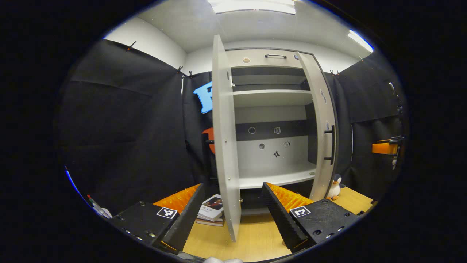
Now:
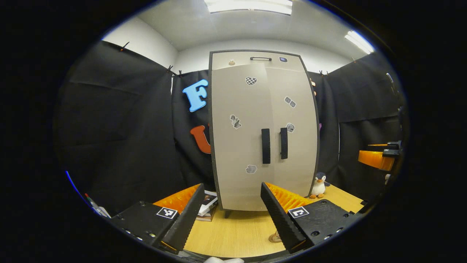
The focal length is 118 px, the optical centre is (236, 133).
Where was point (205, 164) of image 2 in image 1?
hidden
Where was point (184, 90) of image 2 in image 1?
[195, 91]
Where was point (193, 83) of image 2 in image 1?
[204, 83]
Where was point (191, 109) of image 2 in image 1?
[203, 111]
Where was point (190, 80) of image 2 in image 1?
[201, 81]
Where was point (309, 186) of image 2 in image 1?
[325, 188]
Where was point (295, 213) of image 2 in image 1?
on the gripper
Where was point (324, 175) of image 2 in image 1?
[339, 177]
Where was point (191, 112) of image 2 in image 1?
[203, 113]
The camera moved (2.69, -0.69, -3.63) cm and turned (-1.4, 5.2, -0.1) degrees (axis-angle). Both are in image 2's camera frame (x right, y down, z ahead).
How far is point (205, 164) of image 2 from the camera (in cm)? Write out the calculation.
In image 1: hidden, so can't triangulate
Estimated depth ≈ 111.6 cm
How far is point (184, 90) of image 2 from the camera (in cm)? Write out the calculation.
In image 1: (195, 91)
Lens distortion: too large to triangulate
Estimated depth ≈ 103.7 cm
